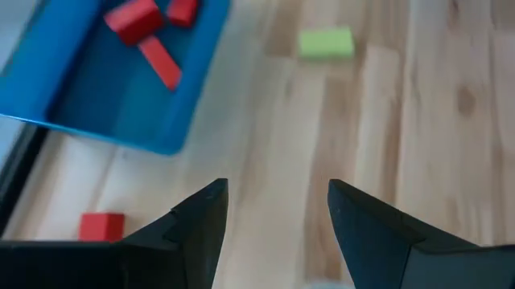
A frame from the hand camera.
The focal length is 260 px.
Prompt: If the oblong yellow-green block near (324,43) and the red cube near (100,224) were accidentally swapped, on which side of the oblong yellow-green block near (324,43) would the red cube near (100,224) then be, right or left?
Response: Right

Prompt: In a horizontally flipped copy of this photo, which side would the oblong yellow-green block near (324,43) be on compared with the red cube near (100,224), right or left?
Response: Left

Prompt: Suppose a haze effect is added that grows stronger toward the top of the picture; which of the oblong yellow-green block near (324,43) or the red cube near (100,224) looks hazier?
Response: The oblong yellow-green block

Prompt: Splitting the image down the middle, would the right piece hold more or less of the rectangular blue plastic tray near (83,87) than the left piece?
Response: Less

